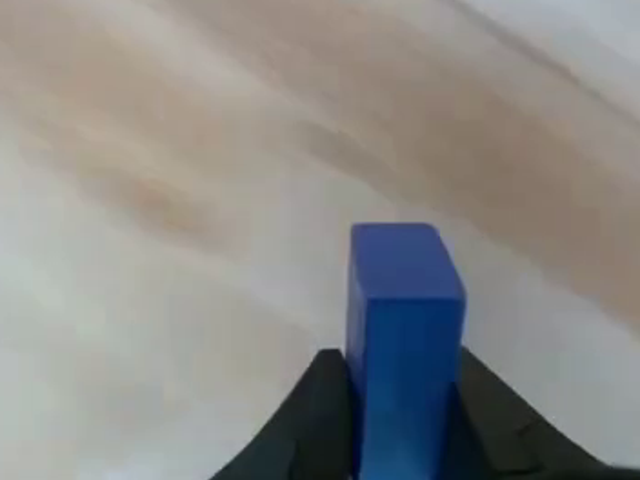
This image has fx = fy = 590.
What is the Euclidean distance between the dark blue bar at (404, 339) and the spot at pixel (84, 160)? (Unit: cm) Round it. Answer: about 10 cm
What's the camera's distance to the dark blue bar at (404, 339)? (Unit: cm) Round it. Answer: about 8 cm
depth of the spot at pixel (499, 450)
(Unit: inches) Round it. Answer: about 3 in
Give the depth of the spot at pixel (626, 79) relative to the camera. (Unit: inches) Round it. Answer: about 4 in
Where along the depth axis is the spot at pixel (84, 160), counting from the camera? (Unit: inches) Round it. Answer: about 5 in
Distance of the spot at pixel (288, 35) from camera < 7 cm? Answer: no
